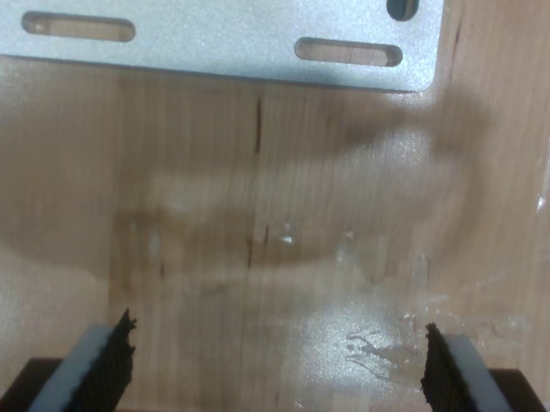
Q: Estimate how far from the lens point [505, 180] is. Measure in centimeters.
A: about 17.6 cm
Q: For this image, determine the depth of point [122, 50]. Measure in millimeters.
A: about 158 mm
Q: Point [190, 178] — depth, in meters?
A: about 0.171 m
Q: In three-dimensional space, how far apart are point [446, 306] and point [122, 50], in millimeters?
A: about 135 mm
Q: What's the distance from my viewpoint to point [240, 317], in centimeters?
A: about 18.1 cm
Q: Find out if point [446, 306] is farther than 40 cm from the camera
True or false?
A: false
